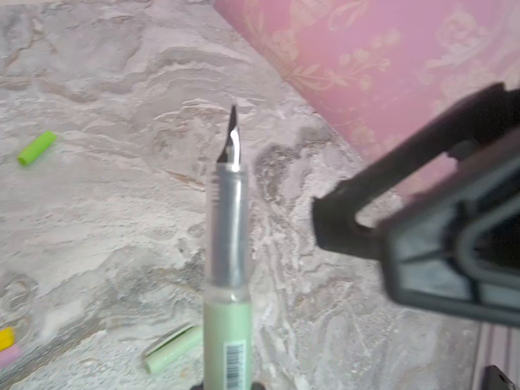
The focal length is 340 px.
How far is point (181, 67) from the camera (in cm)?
50.0
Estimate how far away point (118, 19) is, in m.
0.496
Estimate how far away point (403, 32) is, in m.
0.531
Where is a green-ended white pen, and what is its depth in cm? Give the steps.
Location: (228, 311)
Edges: (204, 309), (251, 309)
Apparent size = 251 − 204 = 47 px
Actual size ≈ 1.1 cm
Depth = focal length × actual size / apparent size = 340 × 1.1 / 47 = 8.0 cm
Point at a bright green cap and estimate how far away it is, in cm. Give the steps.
Location: (44, 140)
Edges: (20, 163), (51, 132)
Apparent size = √((51 − 20)² + (163 − 132)²) = 44 px
Actual size ≈ 4.1 cm
Depth = focal length × actual size / apparent size = 340 × 4.1 / 44 = 31.7 cm
